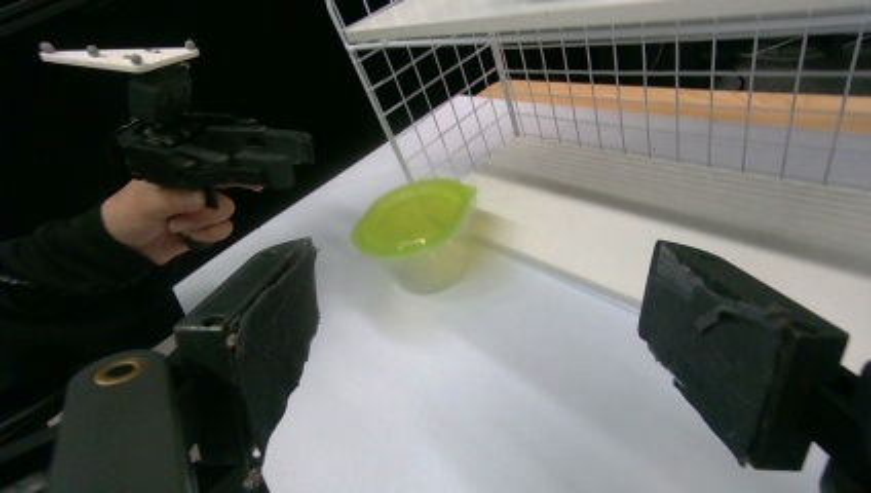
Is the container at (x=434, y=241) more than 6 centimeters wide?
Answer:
Yep.
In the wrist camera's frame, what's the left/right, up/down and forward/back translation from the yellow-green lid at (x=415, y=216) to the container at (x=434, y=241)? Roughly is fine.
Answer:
Right: 2 centimeters / down: 2 centimeters / back: 6 centimeters.
